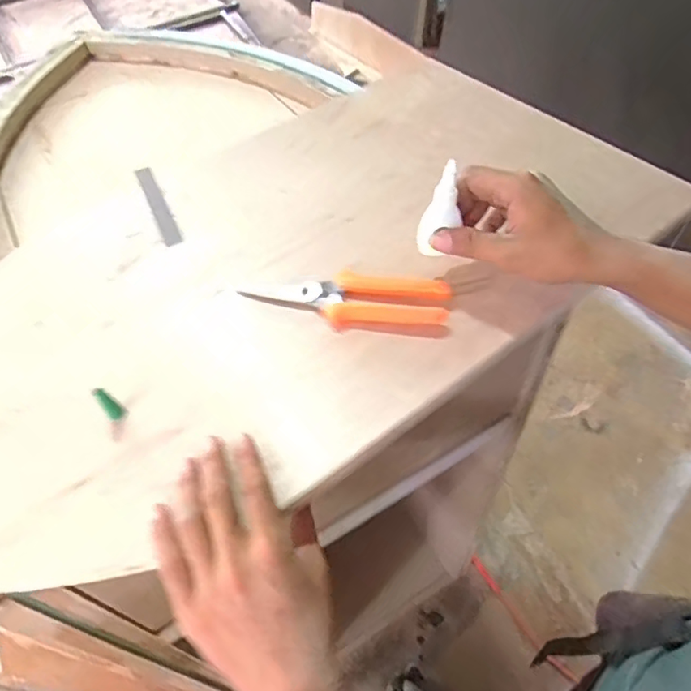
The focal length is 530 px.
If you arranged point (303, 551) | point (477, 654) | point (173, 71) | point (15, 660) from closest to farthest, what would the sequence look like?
point (303, 551), point (15, 660), point (173, 71), point (477, 654)

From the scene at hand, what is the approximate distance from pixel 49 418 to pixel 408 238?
0.355m

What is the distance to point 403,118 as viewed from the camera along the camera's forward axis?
2.182 feet

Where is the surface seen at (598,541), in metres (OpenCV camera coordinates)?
(0.737, 0.570, 1.539)

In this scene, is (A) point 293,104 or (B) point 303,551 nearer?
(B) point 303,551

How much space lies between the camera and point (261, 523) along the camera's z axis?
330mm

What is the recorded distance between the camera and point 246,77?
90.8 cm

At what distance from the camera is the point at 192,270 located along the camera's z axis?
51.0 cm

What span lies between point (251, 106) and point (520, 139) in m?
0.437

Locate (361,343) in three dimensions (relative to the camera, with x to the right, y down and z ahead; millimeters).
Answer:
(13, -2, 441)

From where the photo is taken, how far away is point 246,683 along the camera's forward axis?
313 mm

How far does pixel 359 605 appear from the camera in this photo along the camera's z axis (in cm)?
143.4

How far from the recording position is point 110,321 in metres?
0.469

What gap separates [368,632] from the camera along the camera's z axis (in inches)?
55.82

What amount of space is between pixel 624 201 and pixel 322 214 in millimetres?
300

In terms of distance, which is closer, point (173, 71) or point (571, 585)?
point (173, 71)

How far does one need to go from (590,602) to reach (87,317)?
147.2 cm

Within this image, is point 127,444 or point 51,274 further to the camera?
point 51,274

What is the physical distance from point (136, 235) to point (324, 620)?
0.409m

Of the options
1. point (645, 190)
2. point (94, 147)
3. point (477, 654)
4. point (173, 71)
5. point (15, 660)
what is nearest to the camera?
point (645, 190)

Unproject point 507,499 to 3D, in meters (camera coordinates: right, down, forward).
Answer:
(0.493, 0.468, 1.613)

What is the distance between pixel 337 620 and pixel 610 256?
1325 millimetres

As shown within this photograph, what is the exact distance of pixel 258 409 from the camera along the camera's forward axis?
0.409 metres
